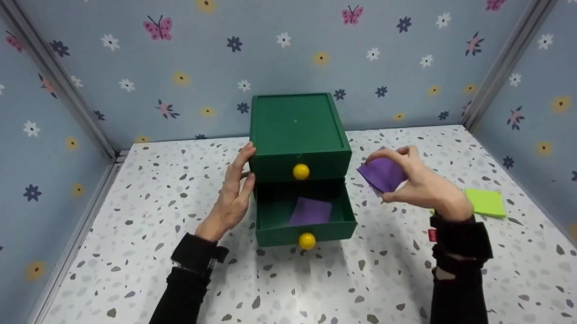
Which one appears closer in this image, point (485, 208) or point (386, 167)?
point (386, 167)

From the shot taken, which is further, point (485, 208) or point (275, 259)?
point (485, 208)

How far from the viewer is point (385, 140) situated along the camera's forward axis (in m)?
0.82

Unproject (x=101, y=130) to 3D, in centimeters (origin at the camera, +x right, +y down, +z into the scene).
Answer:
(-56.1, -9.4, 76.6)

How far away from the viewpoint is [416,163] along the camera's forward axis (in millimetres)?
408

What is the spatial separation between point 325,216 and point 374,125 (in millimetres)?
475

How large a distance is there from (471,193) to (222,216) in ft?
2.03

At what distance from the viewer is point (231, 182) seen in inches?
17.58

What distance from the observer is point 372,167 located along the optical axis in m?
0.47

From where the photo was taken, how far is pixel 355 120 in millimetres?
832

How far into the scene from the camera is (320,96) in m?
0.58

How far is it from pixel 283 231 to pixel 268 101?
0.943ft

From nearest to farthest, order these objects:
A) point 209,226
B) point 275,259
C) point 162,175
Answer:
point 209,226 → point 275,259 → point 162,175

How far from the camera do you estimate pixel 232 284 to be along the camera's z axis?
1.654ft

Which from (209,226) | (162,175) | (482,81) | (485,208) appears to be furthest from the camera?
(482,81)

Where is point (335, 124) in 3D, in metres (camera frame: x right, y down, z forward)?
(0.094, -0.075, 0.508)

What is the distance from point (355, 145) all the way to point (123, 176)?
0.69 meters

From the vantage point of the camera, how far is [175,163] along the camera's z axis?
752 mm

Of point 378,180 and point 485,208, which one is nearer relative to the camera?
point 378,180

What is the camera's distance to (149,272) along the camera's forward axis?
1.716 ft

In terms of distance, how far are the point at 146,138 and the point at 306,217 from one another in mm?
605

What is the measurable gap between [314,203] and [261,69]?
40.0cm

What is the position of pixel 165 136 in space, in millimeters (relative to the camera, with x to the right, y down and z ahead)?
(-395, -82, 814)
